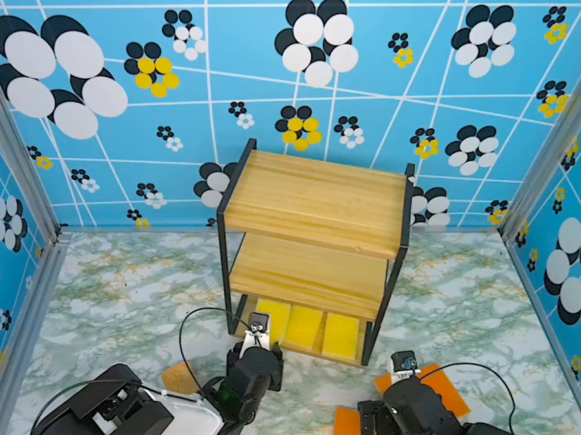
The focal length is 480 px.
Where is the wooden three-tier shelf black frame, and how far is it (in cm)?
(295, 232), 75.2 cm
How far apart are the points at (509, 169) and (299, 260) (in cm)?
58.3
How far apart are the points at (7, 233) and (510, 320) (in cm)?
113.6
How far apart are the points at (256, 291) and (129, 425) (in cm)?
43.3
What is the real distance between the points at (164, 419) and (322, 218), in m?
0.417
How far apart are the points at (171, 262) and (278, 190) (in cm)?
43.7
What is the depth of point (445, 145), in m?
1.082
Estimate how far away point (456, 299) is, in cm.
109.6
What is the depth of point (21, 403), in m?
0.943
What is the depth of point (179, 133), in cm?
106.5
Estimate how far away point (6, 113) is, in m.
0.996
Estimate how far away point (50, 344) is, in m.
1.028
